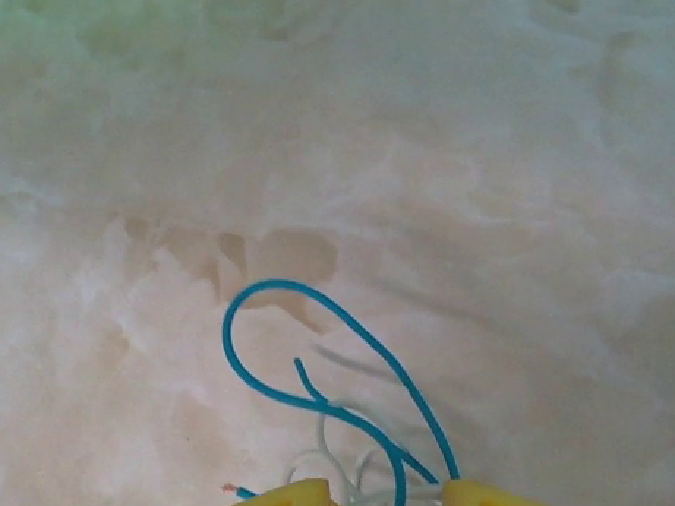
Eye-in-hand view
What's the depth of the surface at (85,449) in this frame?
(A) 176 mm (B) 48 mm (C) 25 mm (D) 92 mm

A

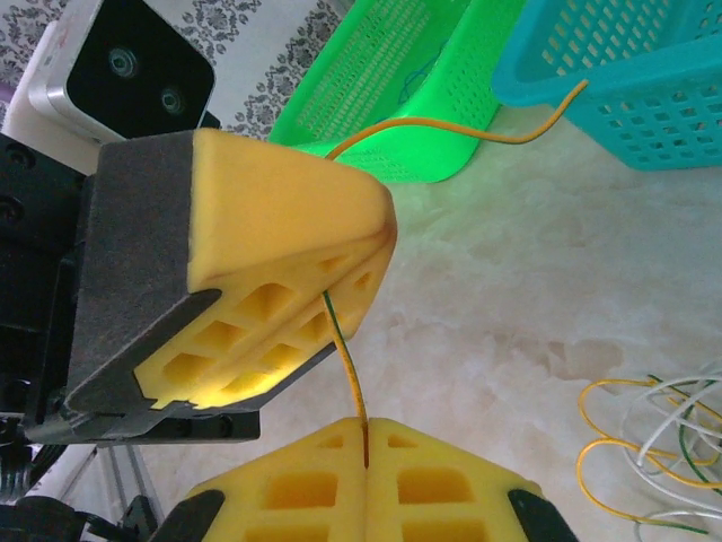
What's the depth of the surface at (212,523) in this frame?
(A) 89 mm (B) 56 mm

B

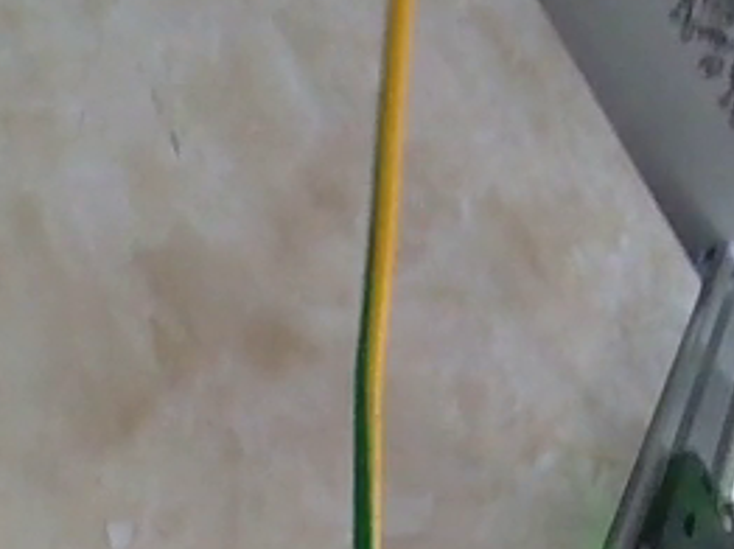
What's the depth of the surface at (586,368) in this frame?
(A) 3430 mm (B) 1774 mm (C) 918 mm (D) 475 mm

D

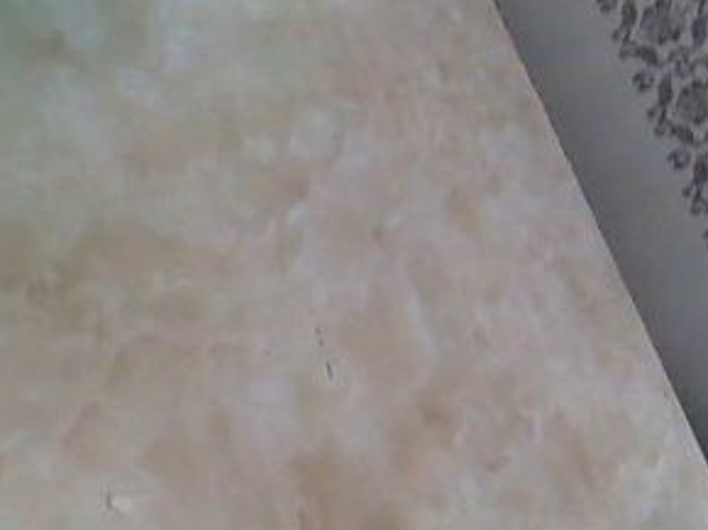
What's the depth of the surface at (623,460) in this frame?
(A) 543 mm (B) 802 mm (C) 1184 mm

A

